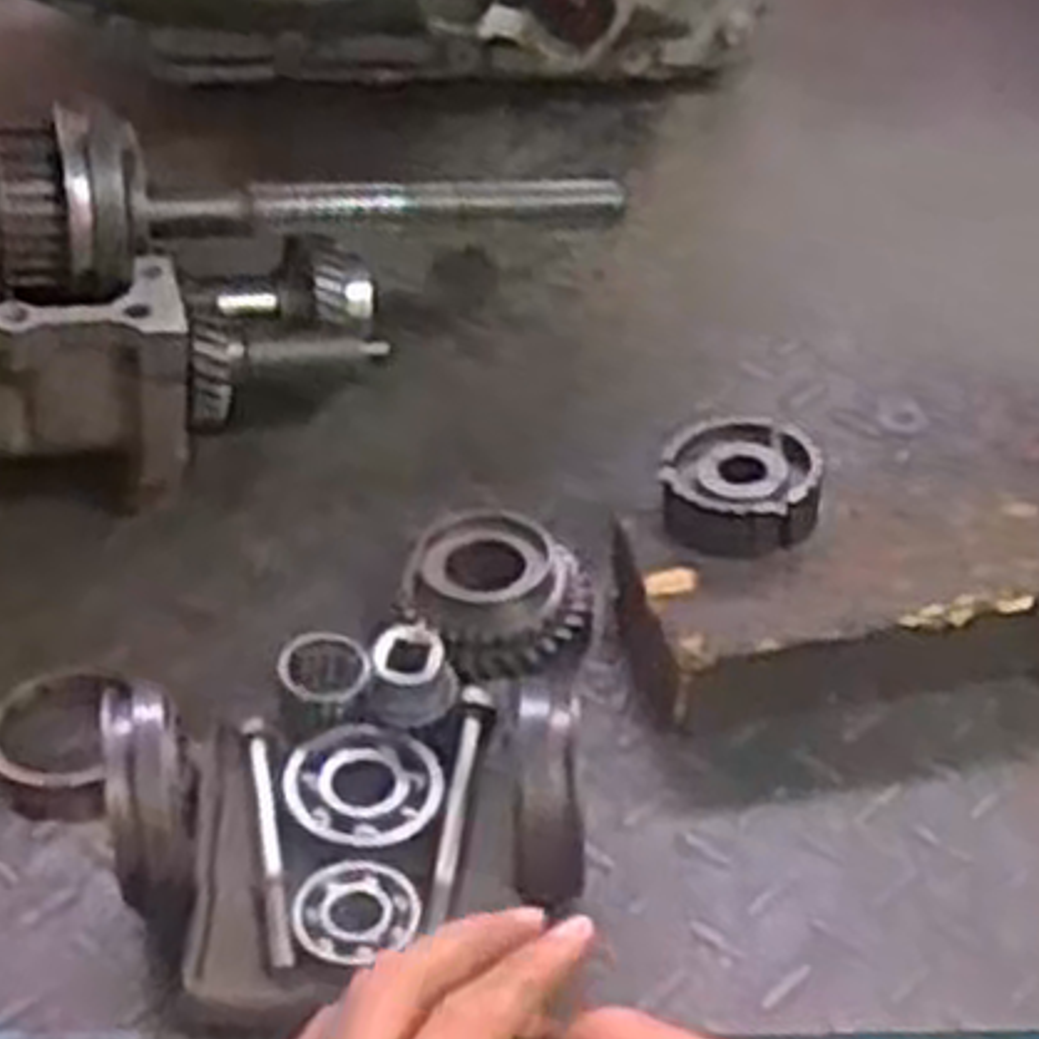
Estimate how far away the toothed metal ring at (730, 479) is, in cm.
71.1
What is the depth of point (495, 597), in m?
0.72
